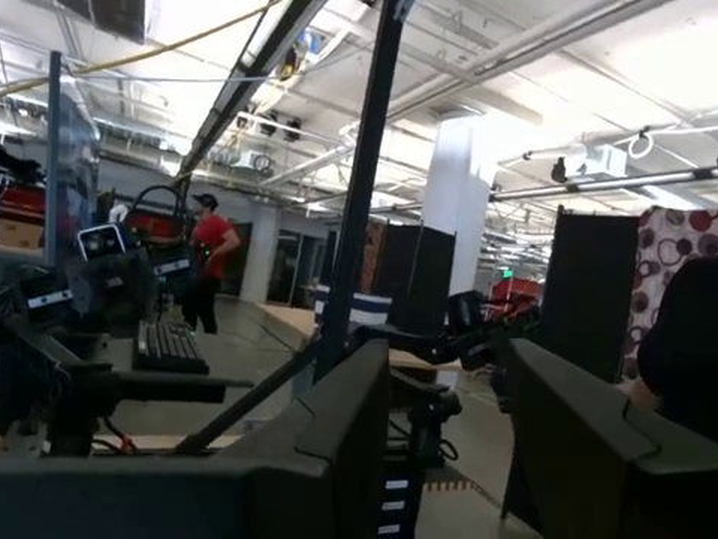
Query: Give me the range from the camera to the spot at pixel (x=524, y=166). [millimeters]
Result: roughly 5280 millimeters
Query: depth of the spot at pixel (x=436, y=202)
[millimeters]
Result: roughly 4580 millimeters
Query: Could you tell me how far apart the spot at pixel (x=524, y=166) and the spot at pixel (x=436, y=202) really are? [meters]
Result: roughly 1.411 meters
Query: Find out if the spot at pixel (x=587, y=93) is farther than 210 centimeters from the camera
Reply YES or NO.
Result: YES
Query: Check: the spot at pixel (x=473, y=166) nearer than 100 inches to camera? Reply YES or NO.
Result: NO
